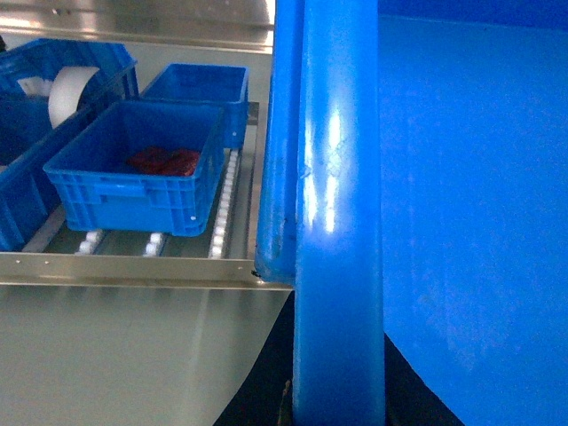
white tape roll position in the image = x=71, y=93
